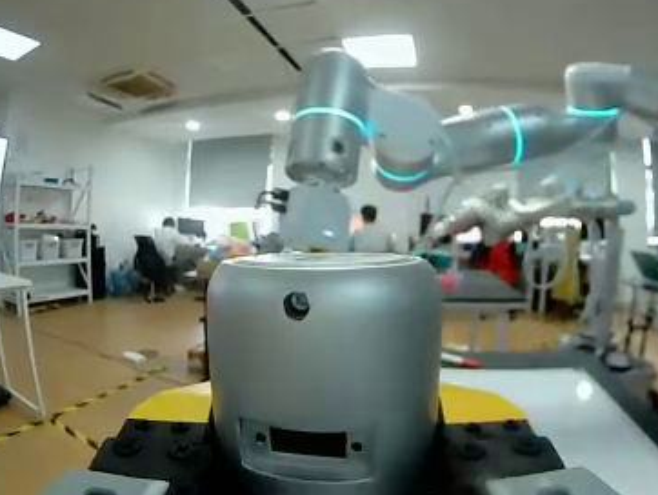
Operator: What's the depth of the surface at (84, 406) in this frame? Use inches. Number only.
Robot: 67.8
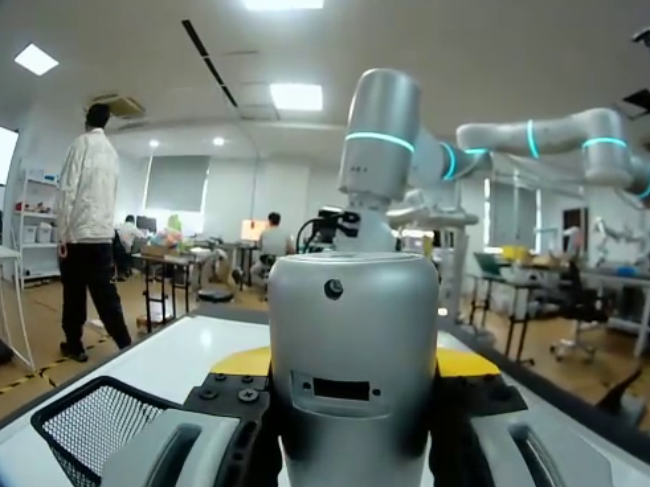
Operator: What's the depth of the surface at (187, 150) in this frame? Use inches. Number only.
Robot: 179.1
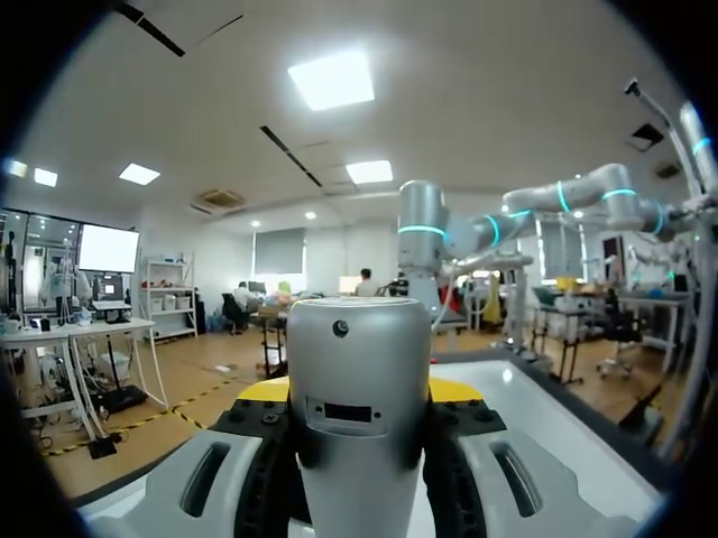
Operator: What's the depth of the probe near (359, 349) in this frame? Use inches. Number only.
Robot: 2.7
